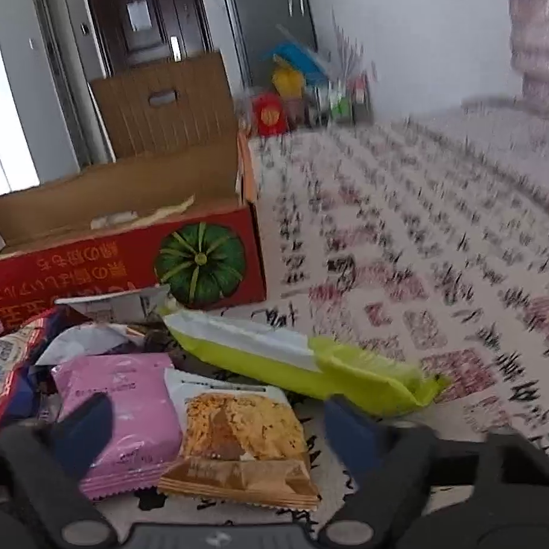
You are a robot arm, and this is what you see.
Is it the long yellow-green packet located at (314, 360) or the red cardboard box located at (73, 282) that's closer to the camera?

It looks like the long yellow-green packet is nearer.

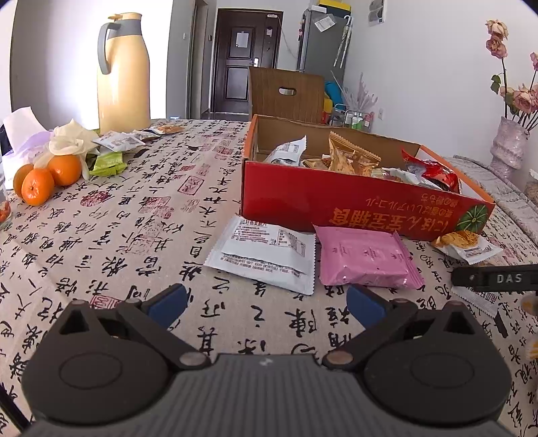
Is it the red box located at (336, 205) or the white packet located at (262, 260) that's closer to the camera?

It looks like the white packet is nearer.

